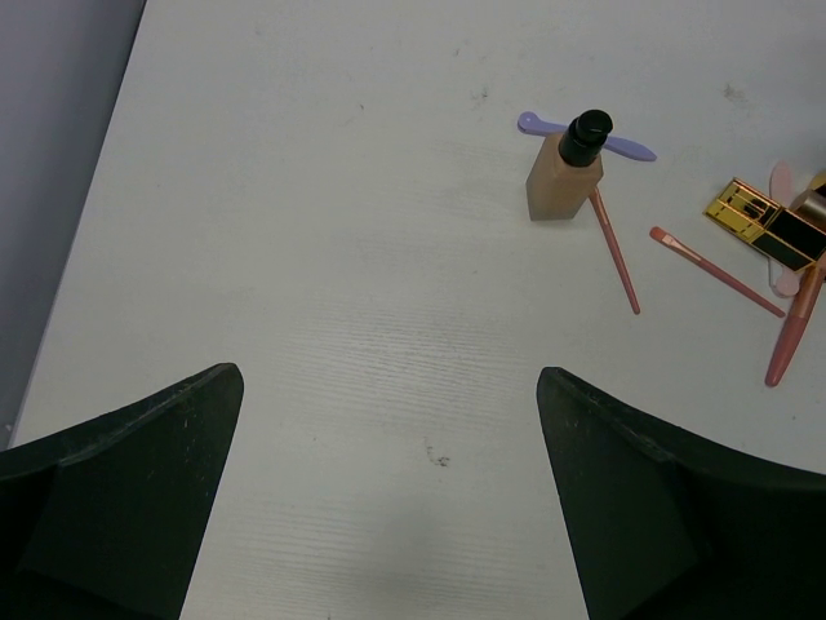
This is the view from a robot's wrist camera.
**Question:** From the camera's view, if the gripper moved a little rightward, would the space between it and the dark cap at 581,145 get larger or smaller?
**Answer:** smaller

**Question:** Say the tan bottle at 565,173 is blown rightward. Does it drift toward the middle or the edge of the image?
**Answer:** the edge

